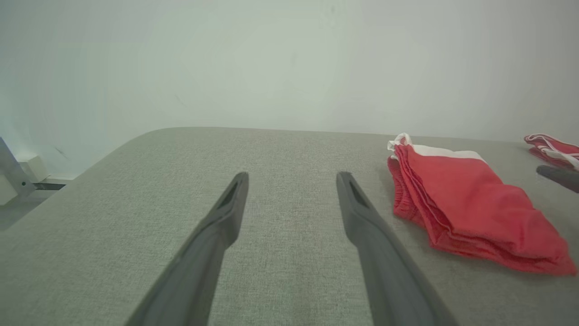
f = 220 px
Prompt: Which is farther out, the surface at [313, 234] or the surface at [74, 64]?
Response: the surface at [74, 64]

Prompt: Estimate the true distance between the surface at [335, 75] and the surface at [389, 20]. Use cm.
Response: 17.7 cm

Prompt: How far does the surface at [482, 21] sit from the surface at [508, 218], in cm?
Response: 58.0 cm

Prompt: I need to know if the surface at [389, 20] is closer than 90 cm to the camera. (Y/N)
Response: Y

